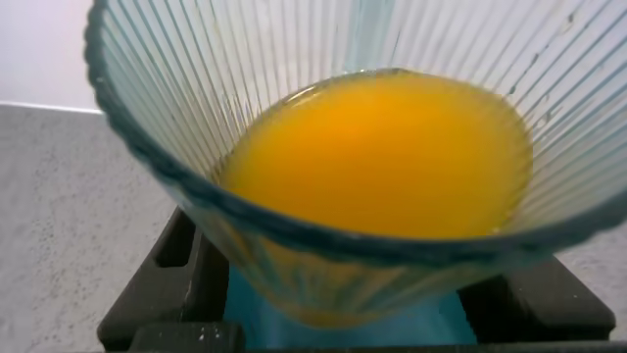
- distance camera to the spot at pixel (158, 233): 35.8 centimeters
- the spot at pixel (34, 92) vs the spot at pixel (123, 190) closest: the spot at pixel (123, 190)
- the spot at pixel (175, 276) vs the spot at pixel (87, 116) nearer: the spot at pixel (175, 276)
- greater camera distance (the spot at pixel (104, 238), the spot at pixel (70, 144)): the spot at pixel (70, 144)
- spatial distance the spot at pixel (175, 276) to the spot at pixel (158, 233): 31.6 centimeters
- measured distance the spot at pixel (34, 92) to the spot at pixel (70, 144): 12.0 centimeters
